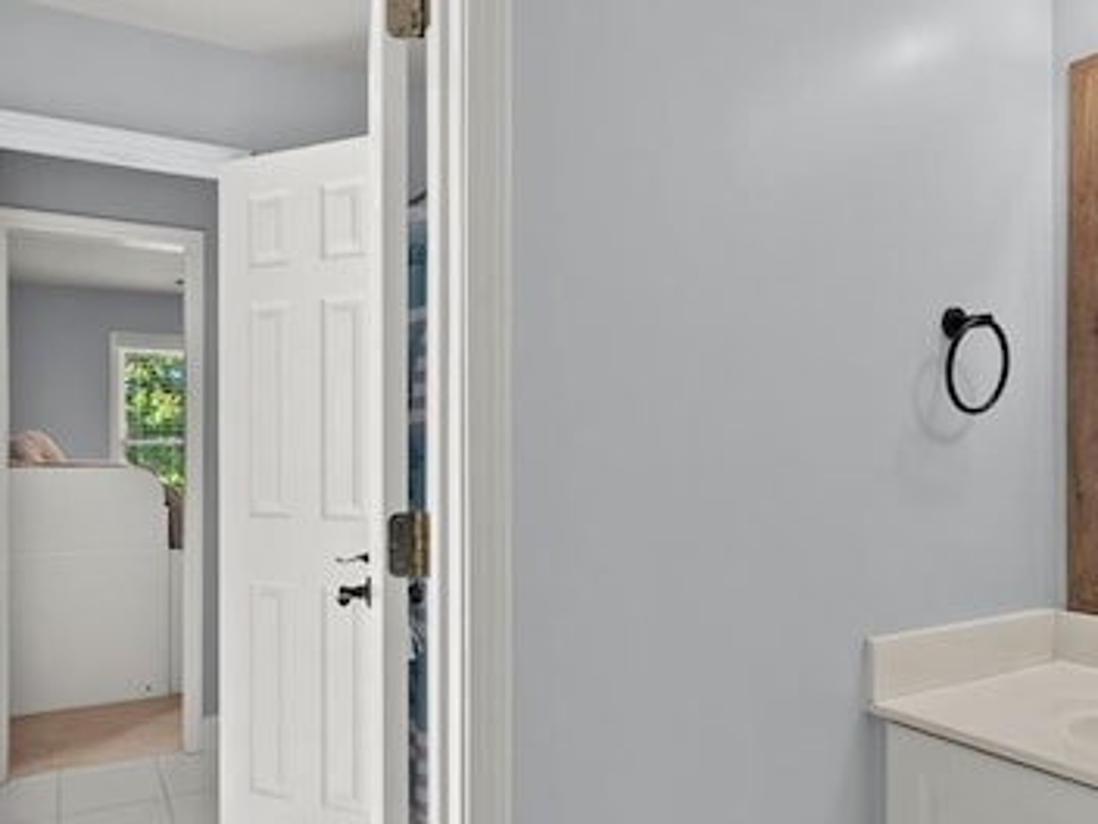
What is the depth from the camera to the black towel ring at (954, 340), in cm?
162.5
